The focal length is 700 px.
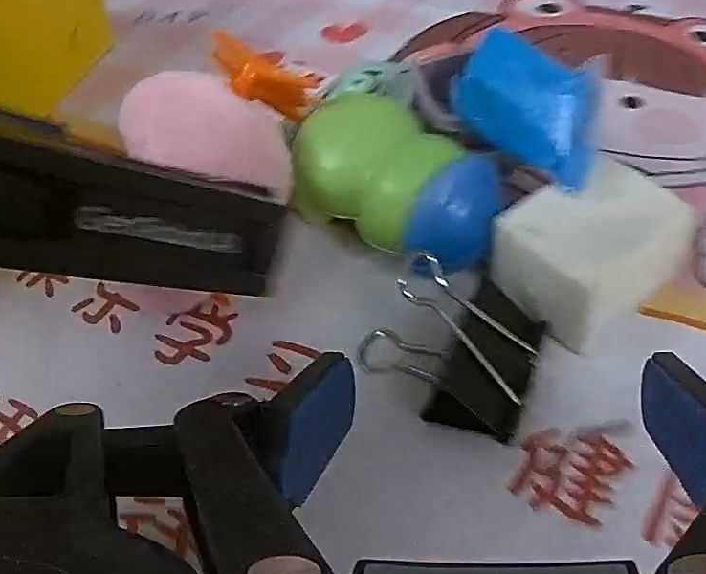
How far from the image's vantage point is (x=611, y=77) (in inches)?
12.31

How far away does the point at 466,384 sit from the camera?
19.6 cm

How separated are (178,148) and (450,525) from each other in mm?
136

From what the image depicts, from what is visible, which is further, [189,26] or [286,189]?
[189,26]

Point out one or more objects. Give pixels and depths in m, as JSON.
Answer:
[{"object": "black binder clip", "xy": [483, 369], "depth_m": 0.199}, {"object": "pink toy", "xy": [201, 128], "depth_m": 0.218}]

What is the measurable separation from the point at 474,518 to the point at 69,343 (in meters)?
0.15

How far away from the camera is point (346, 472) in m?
0.19

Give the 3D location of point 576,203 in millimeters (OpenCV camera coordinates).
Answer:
(68, -25, 210)

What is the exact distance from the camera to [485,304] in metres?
0.21

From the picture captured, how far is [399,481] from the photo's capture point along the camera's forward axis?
0.19 meters

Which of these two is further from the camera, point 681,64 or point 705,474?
point 681,64

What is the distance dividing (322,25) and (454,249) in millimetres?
211

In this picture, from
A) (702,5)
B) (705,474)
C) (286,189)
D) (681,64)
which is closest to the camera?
(705,474)

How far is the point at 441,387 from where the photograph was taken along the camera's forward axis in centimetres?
19.7

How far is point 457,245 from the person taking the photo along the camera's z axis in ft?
0.71

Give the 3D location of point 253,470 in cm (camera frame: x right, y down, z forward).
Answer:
(-1.2, 2.1, 8.2)

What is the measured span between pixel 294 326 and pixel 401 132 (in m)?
0.07

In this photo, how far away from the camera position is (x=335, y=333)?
0.23m
